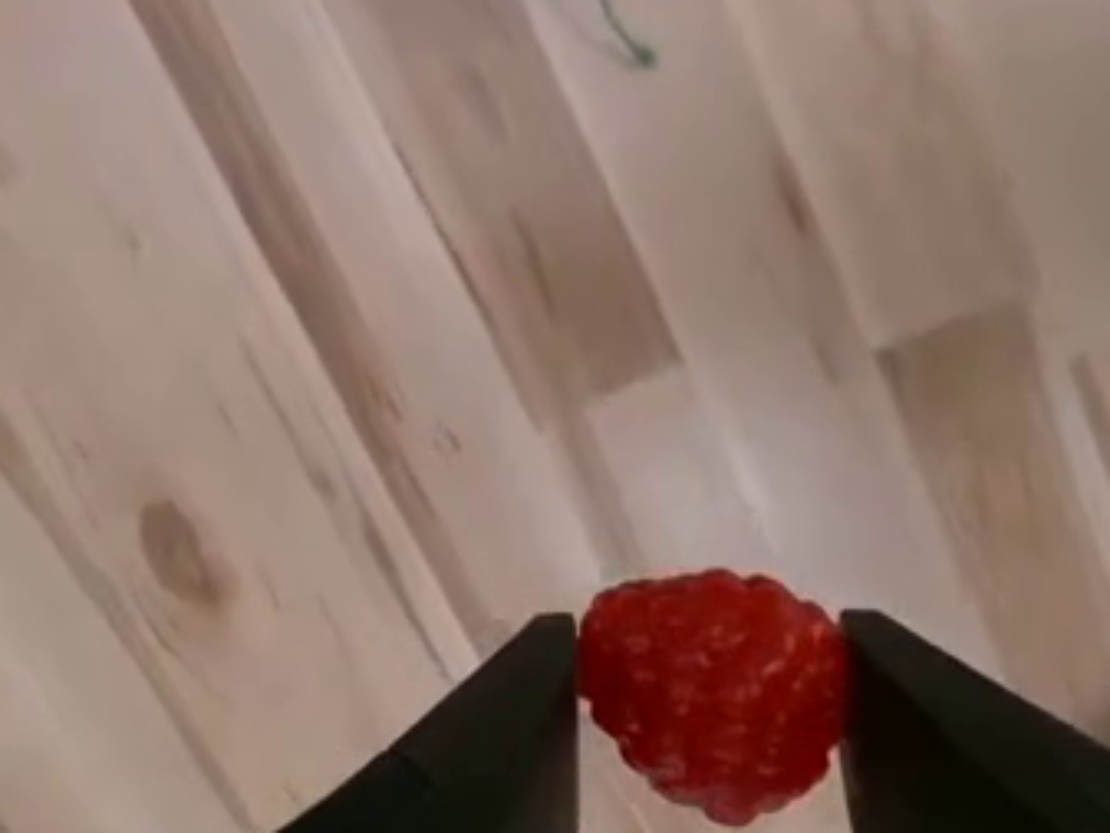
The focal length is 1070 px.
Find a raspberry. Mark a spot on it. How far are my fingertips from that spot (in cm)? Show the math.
Where the fingertips would meet: at (723, 656), depth ≈ 10.9 cm
Raspberry: at (713, 689), depth ≈ 9.6 cm
Forward = object depth - fingertip depth = 9.6 - 10.9 = -1.3 cm
Right of the fingertips ≈ -0.2 cm
Down from the fingertips ≈ 0.1 cm
Total distance = sqrt(forward^2 + right^2 + down^2) = sqrt((-1.3)^2 + (-0.2)^2 + 0.1^2) = 1.3 cm
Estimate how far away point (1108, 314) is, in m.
0.26
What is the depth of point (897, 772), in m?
0.08
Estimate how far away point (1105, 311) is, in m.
0.26
